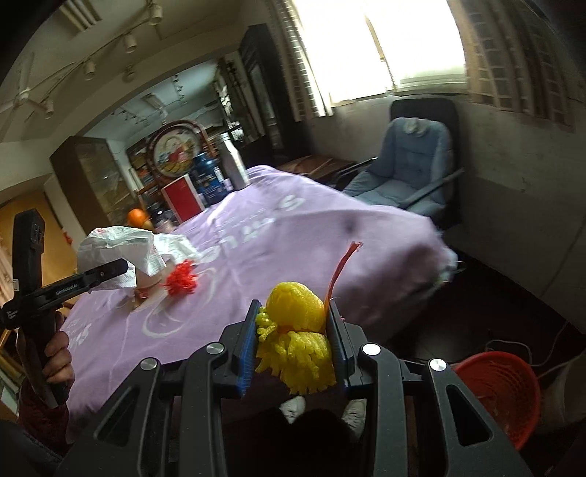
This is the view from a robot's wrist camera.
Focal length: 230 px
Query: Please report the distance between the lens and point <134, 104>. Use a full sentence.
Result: The image puts point <134, 104> at a depth of 2387 mm.
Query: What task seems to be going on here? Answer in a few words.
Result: picking up or moving small items
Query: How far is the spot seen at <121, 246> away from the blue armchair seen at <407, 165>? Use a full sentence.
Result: A string stretched from the spot seen at <121, 246> to the blue armchair seen at <407, 165> would measure 1084 mm.
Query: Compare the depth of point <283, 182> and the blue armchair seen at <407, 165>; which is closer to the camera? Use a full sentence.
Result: Of point <283, 182> and the blue armchair seen at <407, 165>, nearest the camera position is point <283, 182>.
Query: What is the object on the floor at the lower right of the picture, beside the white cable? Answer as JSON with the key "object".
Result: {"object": "red plastic basket"}
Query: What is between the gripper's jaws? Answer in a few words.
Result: a soft yellow object
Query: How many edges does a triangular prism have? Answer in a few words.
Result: nine edges
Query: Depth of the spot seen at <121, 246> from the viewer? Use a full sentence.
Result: From the lens, the spot seen at <121, 246> is about 200 mm away.
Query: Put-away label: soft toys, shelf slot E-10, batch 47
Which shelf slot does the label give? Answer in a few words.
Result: E-10
